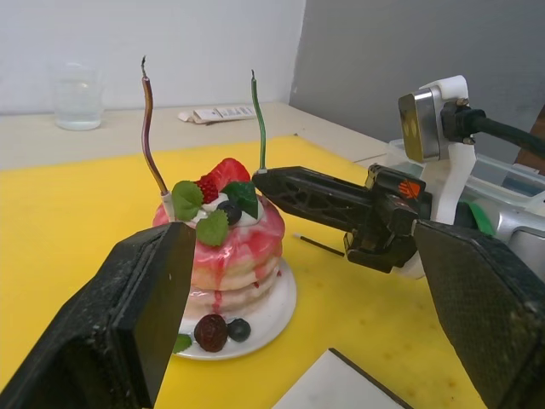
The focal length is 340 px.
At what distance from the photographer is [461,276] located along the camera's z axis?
7.7 centimetres

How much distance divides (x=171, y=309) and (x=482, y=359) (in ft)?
0.219

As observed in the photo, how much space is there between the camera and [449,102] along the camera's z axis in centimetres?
17.2

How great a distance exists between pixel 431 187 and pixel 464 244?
0.129 metres

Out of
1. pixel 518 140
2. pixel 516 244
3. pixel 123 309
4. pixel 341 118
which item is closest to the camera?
pixel 123 309

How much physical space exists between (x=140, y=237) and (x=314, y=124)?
2.479ft

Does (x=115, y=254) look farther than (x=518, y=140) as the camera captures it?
No

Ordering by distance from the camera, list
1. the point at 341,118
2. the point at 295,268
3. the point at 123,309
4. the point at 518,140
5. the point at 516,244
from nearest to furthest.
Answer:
the point at 123,309, the point at 518,140, the point at 516,244, the point at 295,268, the point at 341,118

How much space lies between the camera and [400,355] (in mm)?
223

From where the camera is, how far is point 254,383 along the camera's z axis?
19.3 cm

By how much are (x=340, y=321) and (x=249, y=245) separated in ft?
0.318

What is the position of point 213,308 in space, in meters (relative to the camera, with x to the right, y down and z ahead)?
(-0.037, 0.061, 0.202)

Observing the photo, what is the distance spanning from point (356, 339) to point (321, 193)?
106 millimetres

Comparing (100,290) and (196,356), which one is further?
(196,356)

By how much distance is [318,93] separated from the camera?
90.2cm

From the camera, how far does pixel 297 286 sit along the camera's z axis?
0.269 metres

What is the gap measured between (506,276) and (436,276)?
0.025 m

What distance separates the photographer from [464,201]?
7.79 inches

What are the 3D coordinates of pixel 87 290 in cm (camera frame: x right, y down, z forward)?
(-3.5, 1.6, 6.3)

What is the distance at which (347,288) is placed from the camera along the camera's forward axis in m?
0.274

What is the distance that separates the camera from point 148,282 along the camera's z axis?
64 millimetres

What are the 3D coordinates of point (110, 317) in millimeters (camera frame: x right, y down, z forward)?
(-28, 19, 56)

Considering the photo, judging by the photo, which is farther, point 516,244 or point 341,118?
point 341,118
